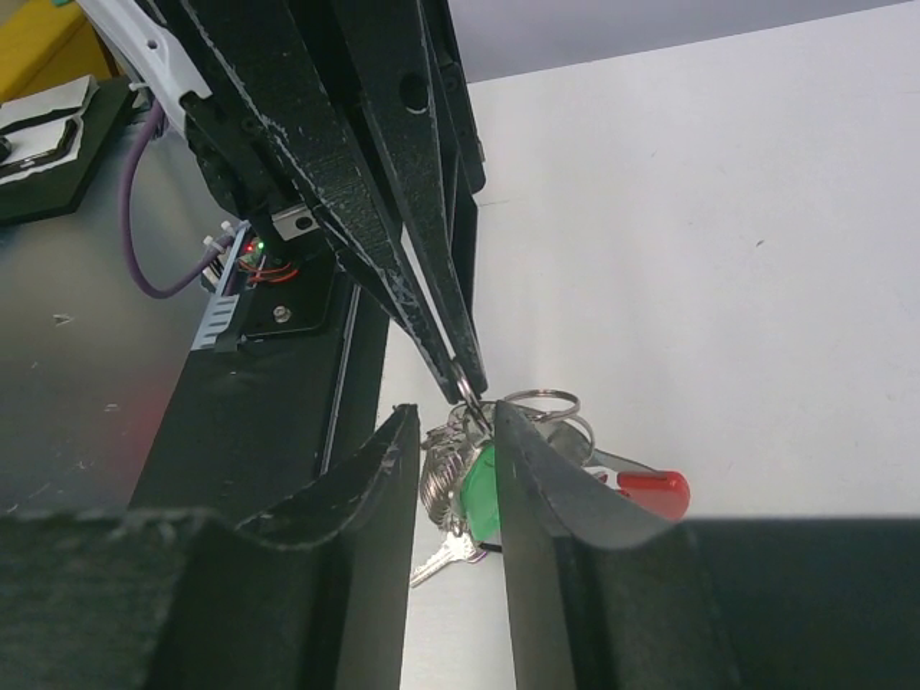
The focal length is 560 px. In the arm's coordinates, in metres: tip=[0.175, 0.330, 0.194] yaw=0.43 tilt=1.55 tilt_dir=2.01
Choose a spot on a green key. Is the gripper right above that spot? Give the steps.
Green key: pixel (477, 495)
Where the gripper would land: (469, 452)
Error right in the picture ≈ 0.000 m
Error up in the picture ≈ -0.008 m
Picture right, in the arm's axes = (cos(yaw), sin(yaw)) = (cos(0.43), sin(0.43)) = (0.909, 0.417)
Picture up, in the arm's axes = (-sin(yaw), cos(yaw)) = (-0.417, 0.909)
Move = error right × picture right + error up × picture up = 0.000 × (0.909, 0.417) + (-0.008) × (-0.417, 0.909) = (0.003, -0.007) m
Goal = tip + move = (0.175, 0.330) + (0.003, -0.007) = (0.178, 0.323) m
Length of the move = √(0.003² + (-0.007)²) = 0.008 m
Lined up (within 0.02 m)? 0.008 < 0.02, so yes
